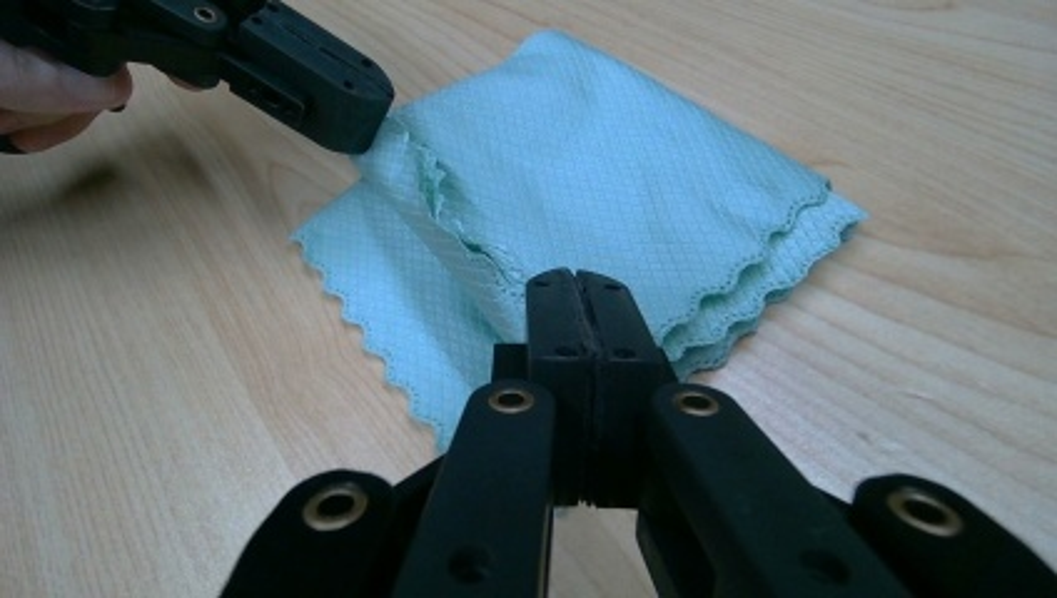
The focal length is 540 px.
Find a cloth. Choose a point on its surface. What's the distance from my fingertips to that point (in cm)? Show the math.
Where the fingertips would meet: at (570, 340), depth ~ 11.2 cm
Cloth: at (552, 168), depth ~ 16.3 cm
Ahead = object depth - fingertip depth = 16.3 - 11.2 = 5.1 cm
Right of the fingertips ~ -0.1 cm
Down from the fingertips ~ -4.8 cm
Total distance = sqrt(ahead**2 + right**2 + down**2) = sqrt(5.1**2 + (-0.1)**2 + (-4.8)**2) = 7.0 cm
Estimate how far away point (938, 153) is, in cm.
16.0
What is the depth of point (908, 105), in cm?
17.3
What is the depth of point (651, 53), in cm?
21.1
